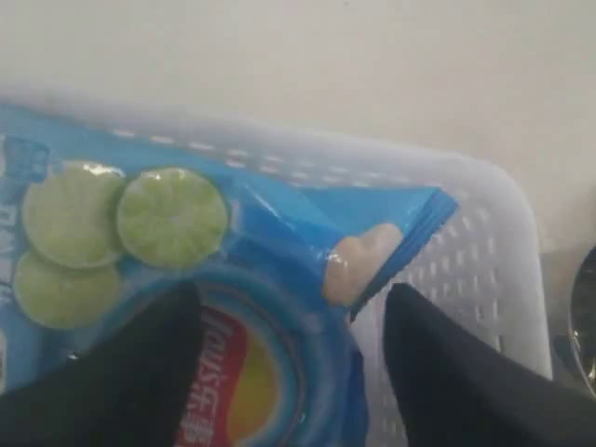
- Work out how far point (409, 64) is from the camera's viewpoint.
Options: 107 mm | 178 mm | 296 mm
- 296 mm
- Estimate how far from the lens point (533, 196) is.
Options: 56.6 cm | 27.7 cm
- 27.7 cm
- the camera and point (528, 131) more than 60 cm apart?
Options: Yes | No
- No
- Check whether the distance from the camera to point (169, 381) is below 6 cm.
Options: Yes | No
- No
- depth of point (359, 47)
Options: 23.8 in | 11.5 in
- 11.5 in
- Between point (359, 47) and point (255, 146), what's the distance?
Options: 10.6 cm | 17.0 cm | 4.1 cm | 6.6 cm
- 17.0 cm
